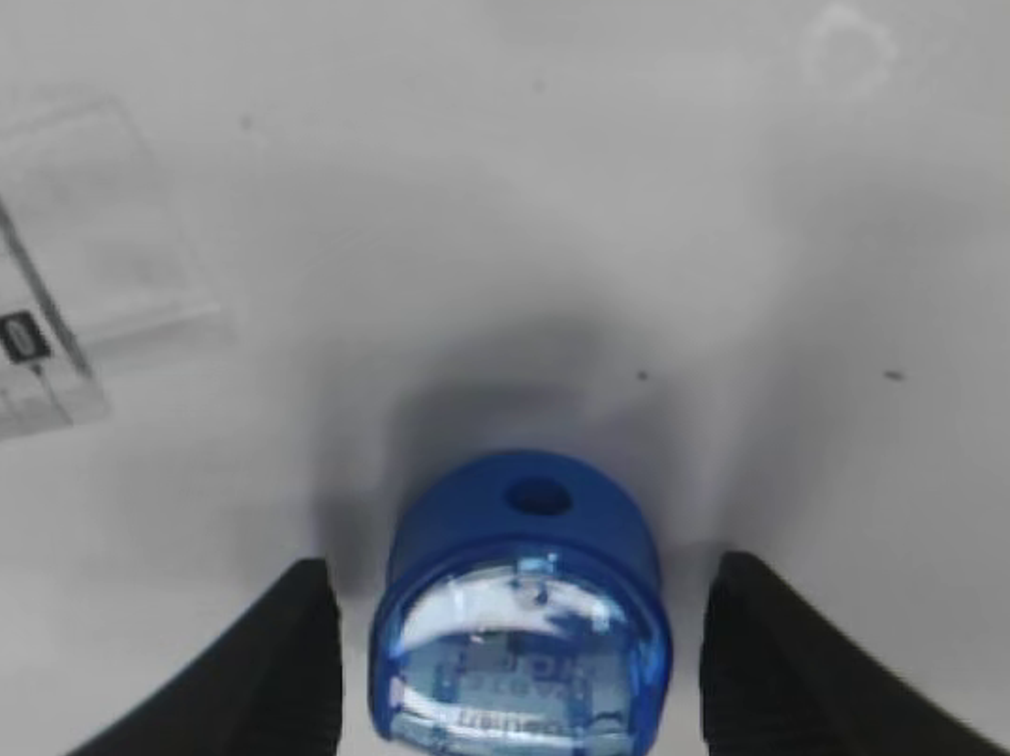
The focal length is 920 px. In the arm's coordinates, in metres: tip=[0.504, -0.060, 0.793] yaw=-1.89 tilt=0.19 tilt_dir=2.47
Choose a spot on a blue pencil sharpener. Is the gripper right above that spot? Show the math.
Blue pencil sharpener: at (521, 614)
Spot straight below the gripper: (516, 586)
Error right in the image ≈ 0.002 m
Error up in the image ≈ 0.008 m (measured parallel to the ground, though from here the point appears below the landing spot)
Image right, in the arm's axes = (cos(yaw), sin(yaw)) = (cos(-1.89), sin(-1.89)) = (-0.314, -0.949)
Image up, in the arm's axes = (-sin(yaw), cos(yaw)) = (0.949, -0.314)
Move = error right * image right + error up * image up = 0.002 * (-0.314, -0.949) + 0.008 * (0.949, -0.314) = (0.007, -0.004) m
Target = tip + move = (0.504, -0.060) + (0.007, -0.004) = (0.511, -0.064) m
Length of the move = sqrt(0.007^2 + (-0.004)^2) = 0.008 m
Lined up (within 0.02 m)? 0.008 < 0.02, so yes
